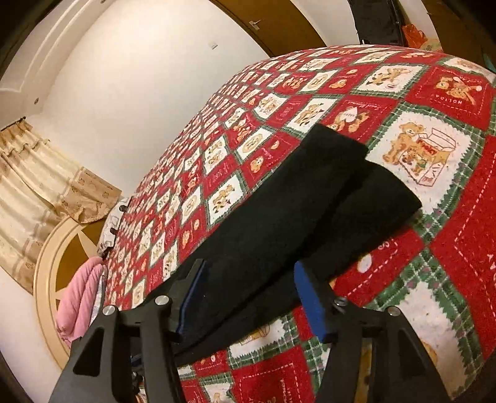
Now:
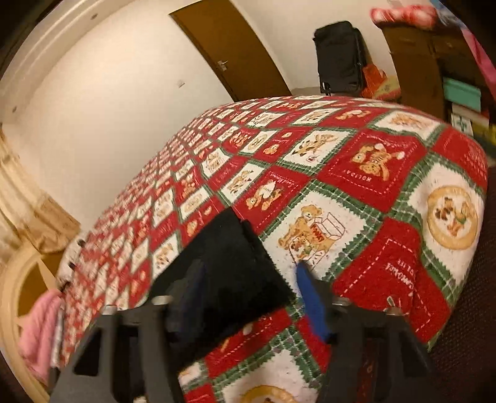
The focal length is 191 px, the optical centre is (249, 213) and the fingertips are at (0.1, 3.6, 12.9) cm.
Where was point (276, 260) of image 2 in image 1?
[395, 173]
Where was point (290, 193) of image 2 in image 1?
[380, 114]
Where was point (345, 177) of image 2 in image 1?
[435, 99]
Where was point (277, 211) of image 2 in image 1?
[371, 131]
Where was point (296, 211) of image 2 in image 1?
[394, 129]
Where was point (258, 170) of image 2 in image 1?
[329, 101]
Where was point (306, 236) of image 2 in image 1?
[415, 150]
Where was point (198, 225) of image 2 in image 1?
[266, 160]
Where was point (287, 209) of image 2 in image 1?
[382, 127]
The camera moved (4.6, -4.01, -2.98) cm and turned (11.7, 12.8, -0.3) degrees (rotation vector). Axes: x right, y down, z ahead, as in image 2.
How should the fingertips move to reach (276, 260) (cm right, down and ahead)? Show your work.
In image 1: (395, 173)
Lens distortion: too large to triangulate
Depth by eye ≈ 15.2 cm
Right of the camera ≈ 2.2 cm
Down from the camera ≈ 3.9 cm
From the fingertips = (right, down, depth) - fingertips = (2.2, 3.9, 15.2) - (0.1, 3.6, 12.9) = (2.1, 0.3, 2.3) cm
Between the fingers? no
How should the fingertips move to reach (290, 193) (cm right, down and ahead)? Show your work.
In image 1: (380, 114)
Lens distortion: too large to triangulate
Depth by eye ≈ 19.9 cm
Right of the camera = (x - centre x) * depth / focal length = (290 - 249) * 19.9 / 191 = 4.3 cm
Down from the camera = (y - centre y) * depth / focal length = (193 - 213) * 19.9 / 191 = -2.1 cm
From the fingertips = (right, down, depth) - fingertips = (4.3, -2.1, 19.9) - (0.1, 3.6, 12.9) = (4.2, -5.7, 7.0) cm
Between the fingers? no
